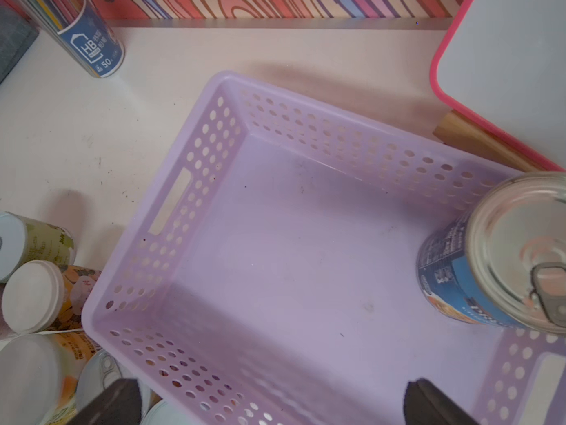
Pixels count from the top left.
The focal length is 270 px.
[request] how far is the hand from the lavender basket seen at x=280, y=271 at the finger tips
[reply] 20.2 cm
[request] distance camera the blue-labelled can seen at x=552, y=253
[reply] 15.3 cm
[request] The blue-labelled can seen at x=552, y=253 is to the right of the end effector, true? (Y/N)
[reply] Y
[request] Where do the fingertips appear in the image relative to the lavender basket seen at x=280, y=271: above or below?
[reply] below
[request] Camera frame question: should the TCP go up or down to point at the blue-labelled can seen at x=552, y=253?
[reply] up
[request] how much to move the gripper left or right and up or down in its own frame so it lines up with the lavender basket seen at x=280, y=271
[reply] 0.2 cm to the right, 7.4 cm down
